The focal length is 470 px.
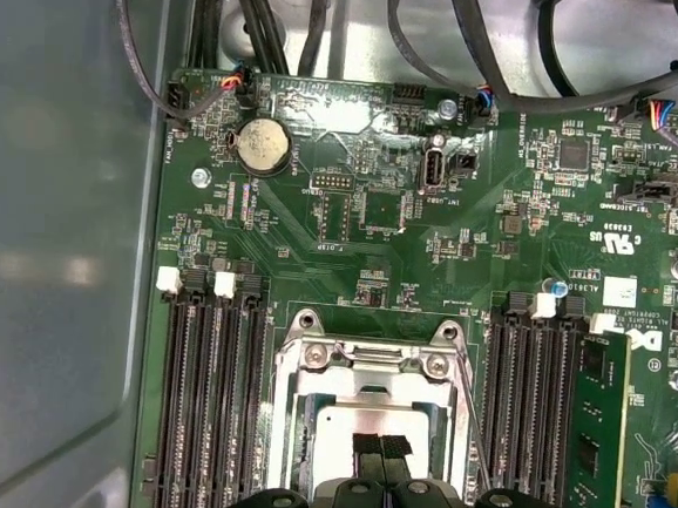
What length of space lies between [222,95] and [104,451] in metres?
0.139

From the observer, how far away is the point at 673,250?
0.181 m

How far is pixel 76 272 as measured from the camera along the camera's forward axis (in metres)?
0.137

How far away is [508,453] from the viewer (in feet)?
0.579

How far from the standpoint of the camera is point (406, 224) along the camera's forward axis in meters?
0.183

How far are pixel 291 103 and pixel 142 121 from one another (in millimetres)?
56

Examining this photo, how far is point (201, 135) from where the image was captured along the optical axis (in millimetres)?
185

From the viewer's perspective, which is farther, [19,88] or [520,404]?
[520,404]

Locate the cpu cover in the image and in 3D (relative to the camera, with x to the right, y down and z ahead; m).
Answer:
[374,374], at (0.013, 0.045, 0.174)

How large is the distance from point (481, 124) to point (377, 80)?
49 mm

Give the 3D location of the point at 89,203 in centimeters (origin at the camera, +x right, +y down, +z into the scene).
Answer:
(-7.6, -1.5, 14.1)

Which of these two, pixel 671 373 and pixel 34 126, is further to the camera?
pixel 671 373

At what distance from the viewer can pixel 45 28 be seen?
0.375 feet

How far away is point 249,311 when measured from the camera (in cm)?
17.8

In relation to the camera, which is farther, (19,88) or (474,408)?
(474,408)

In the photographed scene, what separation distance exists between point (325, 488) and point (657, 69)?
21.5 centimetres

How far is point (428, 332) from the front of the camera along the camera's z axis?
0.181m

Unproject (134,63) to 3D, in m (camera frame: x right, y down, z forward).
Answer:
(-0.066, -0.061, 0.149)
